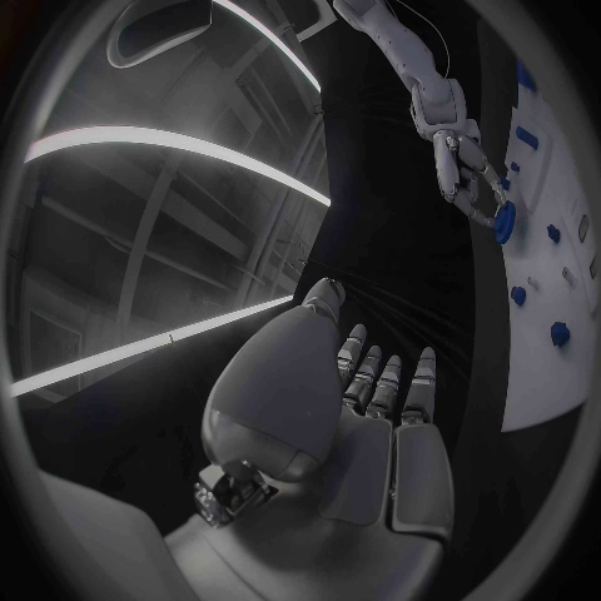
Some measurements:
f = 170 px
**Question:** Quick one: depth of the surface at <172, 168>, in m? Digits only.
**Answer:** 1.483

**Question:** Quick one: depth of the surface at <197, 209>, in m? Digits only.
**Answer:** 1.877

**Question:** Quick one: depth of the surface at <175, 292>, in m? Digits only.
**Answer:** 2.099

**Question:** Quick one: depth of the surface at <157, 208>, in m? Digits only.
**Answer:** 1.503

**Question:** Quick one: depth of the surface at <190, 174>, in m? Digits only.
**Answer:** 1.763

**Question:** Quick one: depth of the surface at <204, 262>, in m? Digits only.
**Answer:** 2.250

